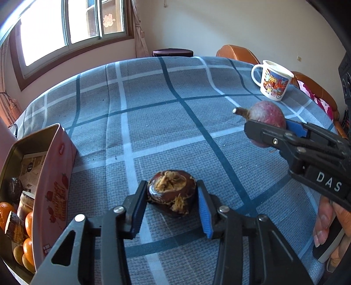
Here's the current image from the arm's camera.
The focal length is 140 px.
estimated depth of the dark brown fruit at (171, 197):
10 cm
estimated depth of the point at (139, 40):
158 cm
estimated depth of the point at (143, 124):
19 cm
